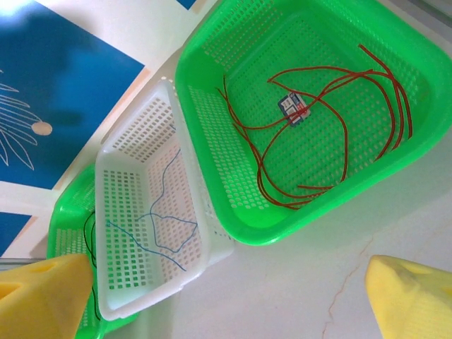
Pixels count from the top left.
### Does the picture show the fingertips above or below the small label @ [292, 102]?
Below

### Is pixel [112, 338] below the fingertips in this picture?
Yes

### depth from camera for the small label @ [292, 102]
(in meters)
0.414 m

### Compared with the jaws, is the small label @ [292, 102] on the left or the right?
Right

